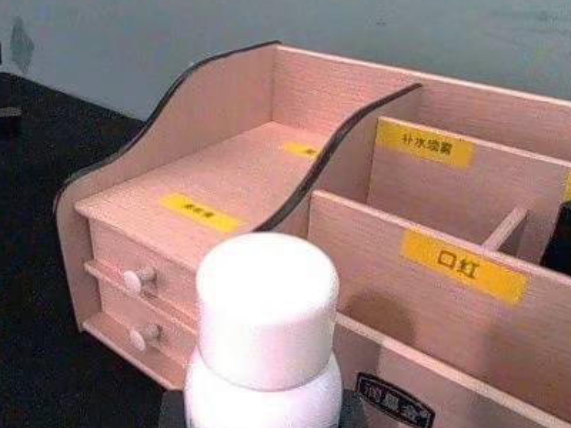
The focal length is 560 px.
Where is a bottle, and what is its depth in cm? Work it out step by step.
Location: (261, 383)
Opposite edges: (185, 384), (339, 378)
Apparent span = sqrt((339 - 185)^2 + (384 - 378)^2) = 154 px
True span: about 3.8 cm
Distance = focal length * true span / apparent span = 560 * 3.8 / 154 = 13.8 cm
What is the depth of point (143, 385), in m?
0.303
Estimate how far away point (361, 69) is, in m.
0.346
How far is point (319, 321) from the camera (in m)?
0.121
